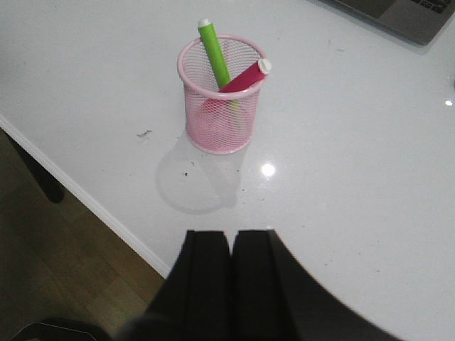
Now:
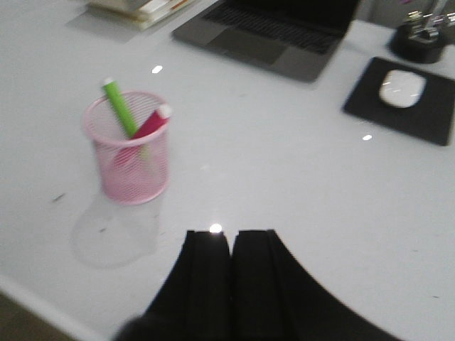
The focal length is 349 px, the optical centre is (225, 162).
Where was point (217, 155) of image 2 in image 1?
[304, 115]
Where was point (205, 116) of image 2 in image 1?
[296, 70]
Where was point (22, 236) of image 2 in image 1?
[111, 166]
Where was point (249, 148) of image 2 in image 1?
[339, 113]
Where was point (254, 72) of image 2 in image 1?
[357, 23]
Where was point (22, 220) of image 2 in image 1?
[112, 150]
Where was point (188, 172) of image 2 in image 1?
[271, 129]
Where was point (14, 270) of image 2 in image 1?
[103, 197]
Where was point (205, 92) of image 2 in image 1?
[298, 41]
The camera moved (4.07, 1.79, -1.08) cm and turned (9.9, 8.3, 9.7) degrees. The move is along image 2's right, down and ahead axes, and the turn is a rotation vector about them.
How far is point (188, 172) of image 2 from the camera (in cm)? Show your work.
Match in image 1: (271, 129)
Lens distortion: small
With the camera's turn undone = (271, 129) rotated by (-9.9, -8.3, -9.7) degrees = (219, 186)
Parallax in x = 219 − 188 = 31 px
Pixels from centre = 219 − 225 = -6 px
Depth = (focal length × move right − pixels from centre × move ahead) ÷ parallax = (349 × 4.07 − (-6) × (-1.08)) ÷ 31 = (1420.43 − 6.48) ÷ 31 = 1413.95 ÷ 31 = 45.6 cm
